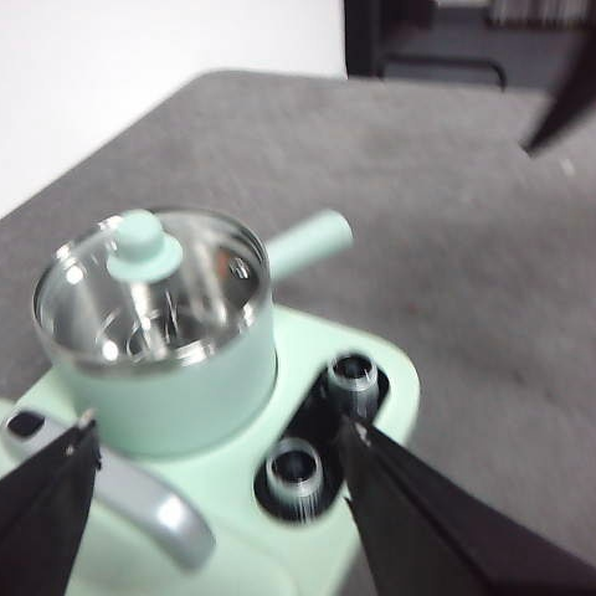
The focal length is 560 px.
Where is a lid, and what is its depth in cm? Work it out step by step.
Location: (158, 286)
Edges: (35, 294), (268, 284)
Size in the image = √((268 - 35)² + (294 - 284)²) = 233 px
Physical size ≈ 15.6 cm
Distance from the camera = focal length × physical size / size in the image = 560 × 15.6 / 233 = 37.5 cm
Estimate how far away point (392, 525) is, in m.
0.092
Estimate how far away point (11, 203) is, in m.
0.761
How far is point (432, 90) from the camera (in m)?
0.838
